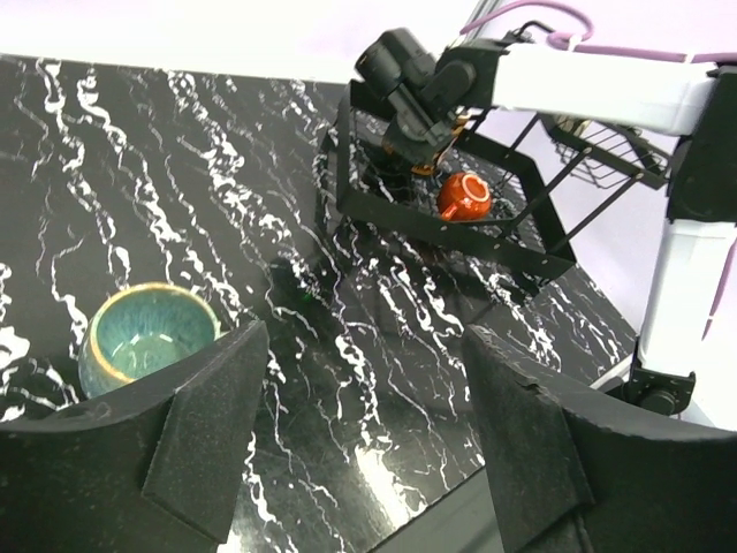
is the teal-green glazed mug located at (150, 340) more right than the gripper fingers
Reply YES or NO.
NO.
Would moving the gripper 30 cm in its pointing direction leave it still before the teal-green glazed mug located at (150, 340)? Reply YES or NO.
NO.
